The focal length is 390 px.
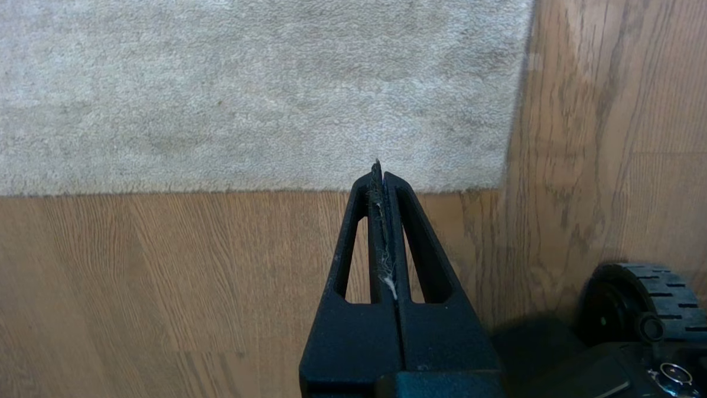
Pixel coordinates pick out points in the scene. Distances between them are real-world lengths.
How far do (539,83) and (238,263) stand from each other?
45.0cm

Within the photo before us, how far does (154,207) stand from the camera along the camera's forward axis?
0.51 meters

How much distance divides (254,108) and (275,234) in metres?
0.17

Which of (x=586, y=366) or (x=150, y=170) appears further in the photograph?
(x=150, y=170)

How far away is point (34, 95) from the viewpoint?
0.45 meters

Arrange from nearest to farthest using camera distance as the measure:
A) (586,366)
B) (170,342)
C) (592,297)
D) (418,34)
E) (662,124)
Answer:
1. (586,366)
2. (418,34)
3. (662,124)
4. (592,297)
5. (170,342)

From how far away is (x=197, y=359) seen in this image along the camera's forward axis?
2.040ft

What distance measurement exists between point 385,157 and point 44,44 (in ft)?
1.34

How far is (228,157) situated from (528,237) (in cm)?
40.5

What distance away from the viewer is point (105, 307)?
23.28 inches

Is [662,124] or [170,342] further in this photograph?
[170,342]

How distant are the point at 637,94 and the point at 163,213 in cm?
60.2

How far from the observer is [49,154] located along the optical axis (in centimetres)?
48.2

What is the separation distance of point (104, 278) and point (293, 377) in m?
0.34

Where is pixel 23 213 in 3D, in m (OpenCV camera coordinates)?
(-0.472, 0.021, 0.531)

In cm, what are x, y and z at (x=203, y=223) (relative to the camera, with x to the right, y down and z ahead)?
(-20.6, 3.5, 51.7)

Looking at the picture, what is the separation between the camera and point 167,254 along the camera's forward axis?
541mm

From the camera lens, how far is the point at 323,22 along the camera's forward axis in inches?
15.96

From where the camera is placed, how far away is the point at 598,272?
20.59 inches

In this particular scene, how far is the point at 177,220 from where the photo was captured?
0.52 m

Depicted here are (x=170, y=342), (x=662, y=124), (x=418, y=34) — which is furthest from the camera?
(x=170, y=342)

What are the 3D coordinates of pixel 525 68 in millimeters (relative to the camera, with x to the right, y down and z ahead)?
(191, -145, 427)

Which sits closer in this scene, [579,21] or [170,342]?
[579,21]
